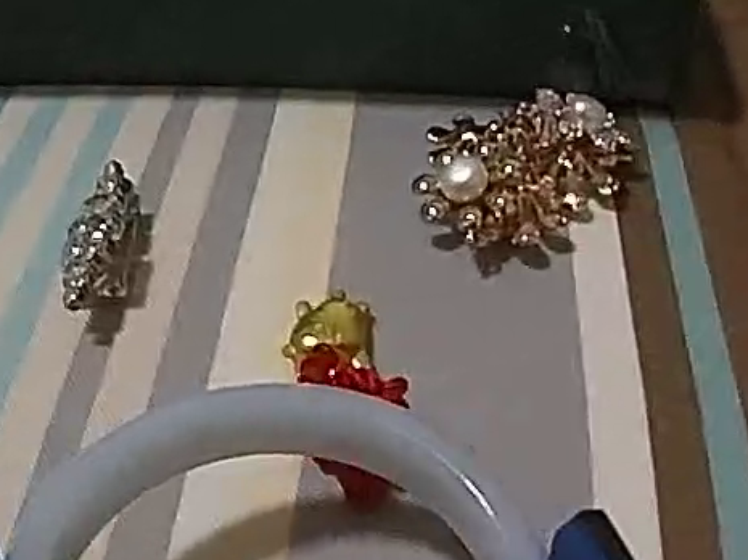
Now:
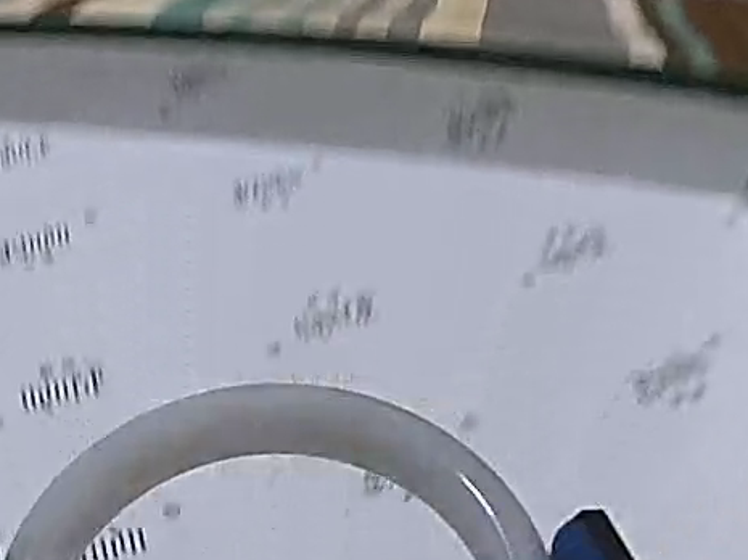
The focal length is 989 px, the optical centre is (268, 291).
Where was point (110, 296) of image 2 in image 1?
out of view
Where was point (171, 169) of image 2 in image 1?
out of view
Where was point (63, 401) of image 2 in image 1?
out of view
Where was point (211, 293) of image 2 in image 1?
out of view
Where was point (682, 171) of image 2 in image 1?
out of view
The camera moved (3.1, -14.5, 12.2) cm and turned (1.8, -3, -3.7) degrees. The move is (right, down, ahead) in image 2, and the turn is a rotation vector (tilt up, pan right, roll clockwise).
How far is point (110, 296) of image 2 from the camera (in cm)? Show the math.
Match in image 1: out of view, so can't triangulate
Estimated depth ~ 22.1 cm
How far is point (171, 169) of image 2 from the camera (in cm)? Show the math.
Match in image 1: out of view, so can't triangulate
Estimated depth ~ 25.4 cm
